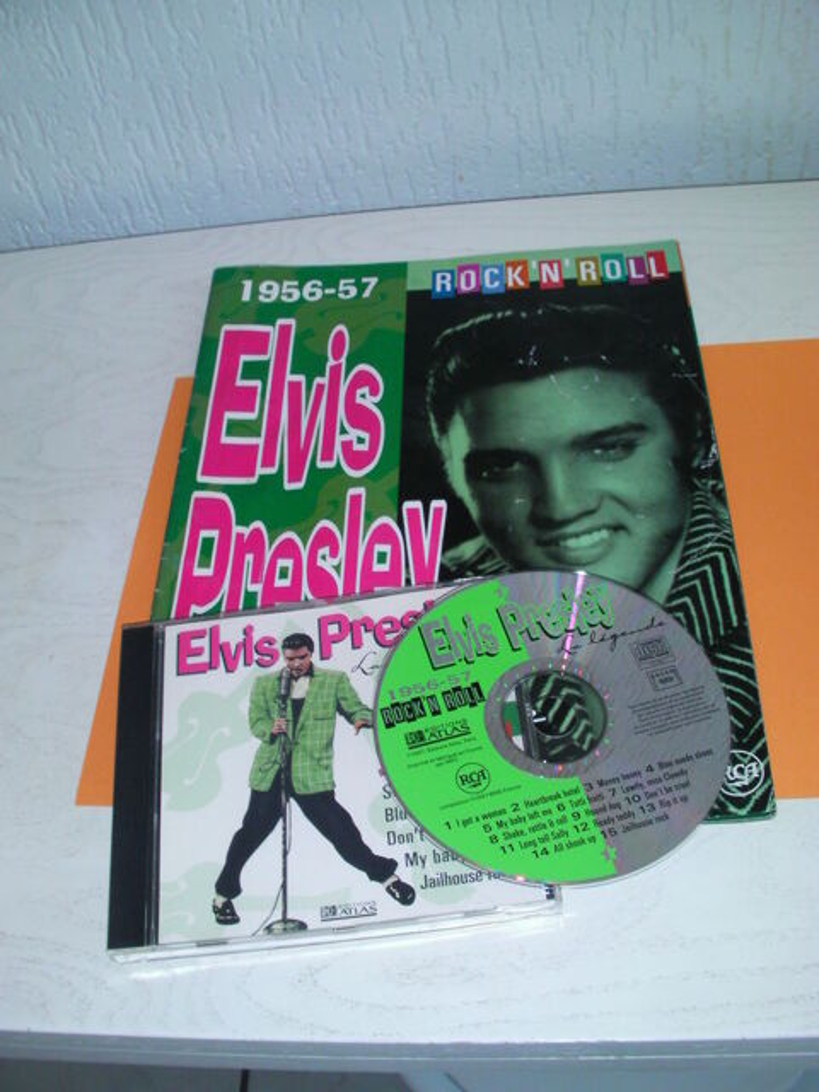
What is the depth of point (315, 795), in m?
0.408
